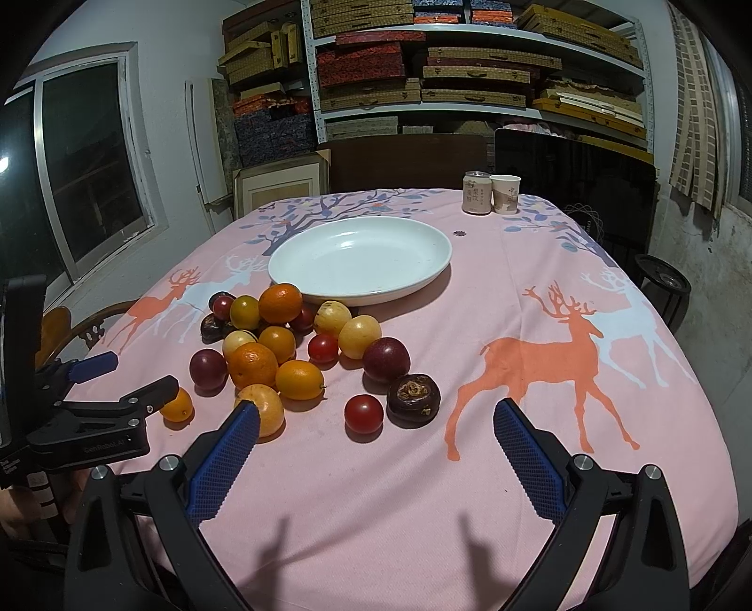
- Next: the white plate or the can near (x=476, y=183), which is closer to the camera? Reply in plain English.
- The nearer to the camera, of the white plate and the can near (x=476, y=183), is the white plate.
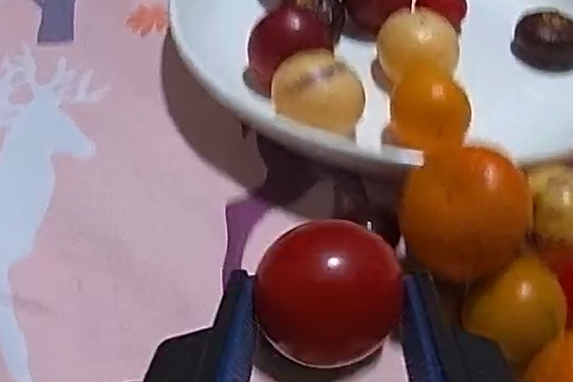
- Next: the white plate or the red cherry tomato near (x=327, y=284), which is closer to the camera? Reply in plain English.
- The nearer to the camera, of the white plate and the red cherry tomato near (x=327, y=284), is the red cherry tomato.
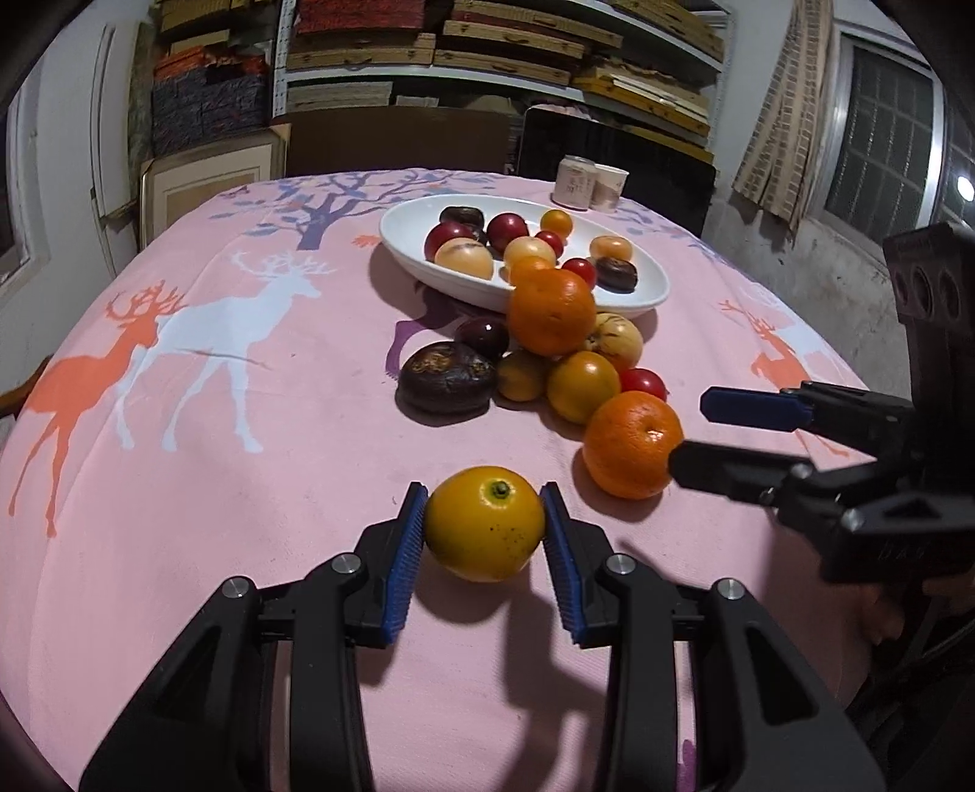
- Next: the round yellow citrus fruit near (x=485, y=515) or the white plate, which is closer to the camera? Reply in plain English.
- The nearer to the camera, of the round yellow citrus fruit near (x=485, y=515) and the white plate, is the round yellow citrus fruit.
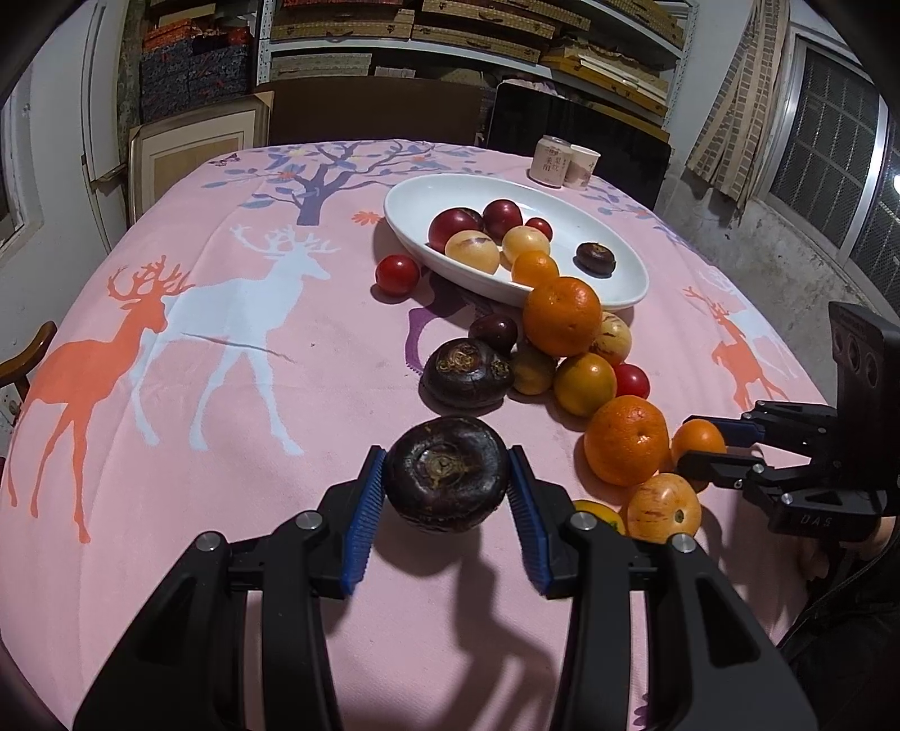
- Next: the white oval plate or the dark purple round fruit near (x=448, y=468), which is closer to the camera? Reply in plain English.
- The nearer to the camera, of the white oval plate and the dark purple round fruit near (x=448, y=468), is the dark purple round fruit.
